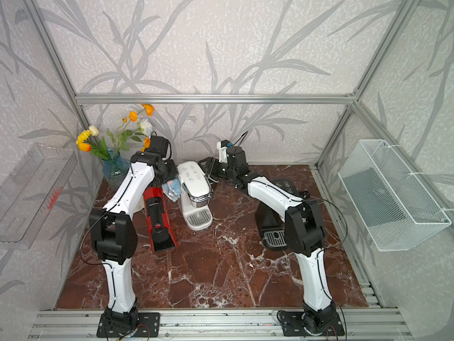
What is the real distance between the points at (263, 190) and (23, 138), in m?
0.77
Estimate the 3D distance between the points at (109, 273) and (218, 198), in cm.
62.9
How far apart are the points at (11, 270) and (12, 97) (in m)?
0.52
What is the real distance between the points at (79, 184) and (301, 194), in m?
1.03
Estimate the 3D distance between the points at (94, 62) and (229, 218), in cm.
84.0
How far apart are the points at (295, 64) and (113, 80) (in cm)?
72.7
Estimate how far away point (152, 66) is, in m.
0.88
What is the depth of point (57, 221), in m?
0.89
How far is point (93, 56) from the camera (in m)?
0.85
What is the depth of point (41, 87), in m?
0.80
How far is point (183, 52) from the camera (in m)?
0.84
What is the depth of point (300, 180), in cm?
117.1
